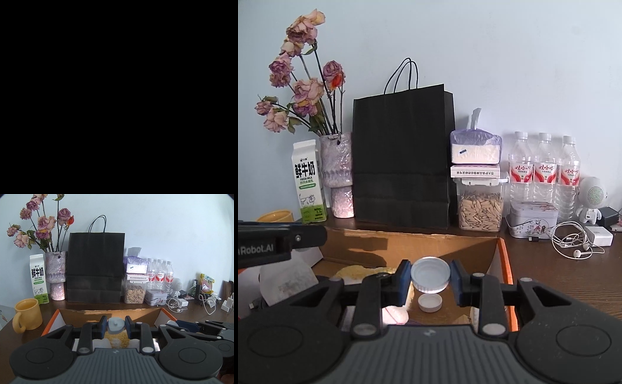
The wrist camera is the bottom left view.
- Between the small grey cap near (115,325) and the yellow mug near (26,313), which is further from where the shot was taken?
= yellow mug
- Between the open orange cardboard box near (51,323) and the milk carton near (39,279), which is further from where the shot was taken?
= milk carton
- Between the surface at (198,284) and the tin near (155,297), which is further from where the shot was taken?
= surface at (198,284)
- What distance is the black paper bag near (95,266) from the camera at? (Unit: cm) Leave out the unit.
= 46
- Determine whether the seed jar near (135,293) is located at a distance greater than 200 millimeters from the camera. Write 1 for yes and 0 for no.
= 1
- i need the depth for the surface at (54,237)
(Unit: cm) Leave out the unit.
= 46
